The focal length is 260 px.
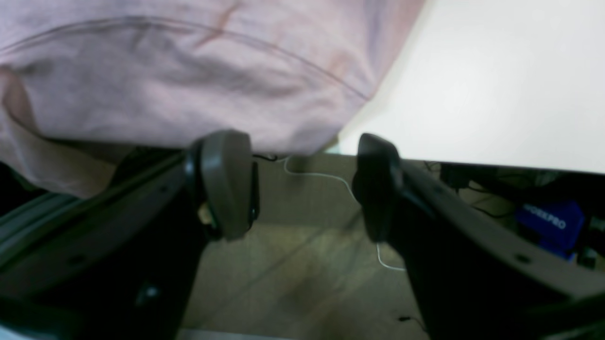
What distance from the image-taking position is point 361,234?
1001mm

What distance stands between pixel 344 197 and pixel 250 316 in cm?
69.3

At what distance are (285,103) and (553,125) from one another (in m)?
0.13

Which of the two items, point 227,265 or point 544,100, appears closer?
point 544,100

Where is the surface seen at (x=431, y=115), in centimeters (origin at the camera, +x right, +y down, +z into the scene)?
(6.3, -2.7, 12.8)

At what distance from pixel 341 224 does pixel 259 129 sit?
0.90 meters

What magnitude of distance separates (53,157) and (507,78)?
9.58 inches

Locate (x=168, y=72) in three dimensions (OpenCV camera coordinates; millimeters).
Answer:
(-64, -47, 124)

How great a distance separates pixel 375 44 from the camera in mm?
118

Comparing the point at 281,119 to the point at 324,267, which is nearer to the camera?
the point at 281,119

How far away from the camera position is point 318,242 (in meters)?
1.01

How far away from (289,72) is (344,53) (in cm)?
2.7

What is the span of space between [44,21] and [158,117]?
65 millimetres

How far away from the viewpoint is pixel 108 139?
0.14m

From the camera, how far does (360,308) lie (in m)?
1.10

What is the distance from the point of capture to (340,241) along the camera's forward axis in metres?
1.01

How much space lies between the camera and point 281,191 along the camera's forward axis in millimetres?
957

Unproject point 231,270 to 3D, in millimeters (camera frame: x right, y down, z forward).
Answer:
(-295, 412, 1066)

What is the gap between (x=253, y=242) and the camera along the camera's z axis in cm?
102.3

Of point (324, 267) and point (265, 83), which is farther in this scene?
point (324, 267)

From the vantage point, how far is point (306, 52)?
0.12m
